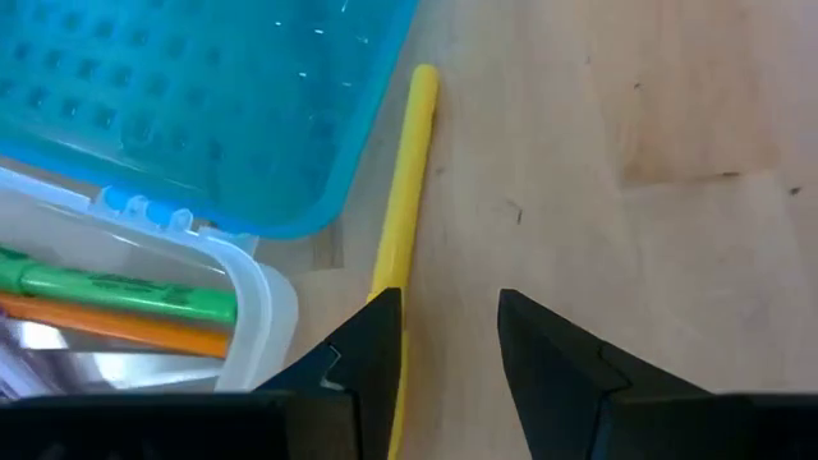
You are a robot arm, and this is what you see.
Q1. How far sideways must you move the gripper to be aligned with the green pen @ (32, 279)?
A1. Left by 12.4 centimetres

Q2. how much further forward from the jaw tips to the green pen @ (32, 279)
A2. Approximately 1.3 centimetres

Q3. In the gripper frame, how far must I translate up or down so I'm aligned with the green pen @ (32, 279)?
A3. Up by 0.1 centimetres

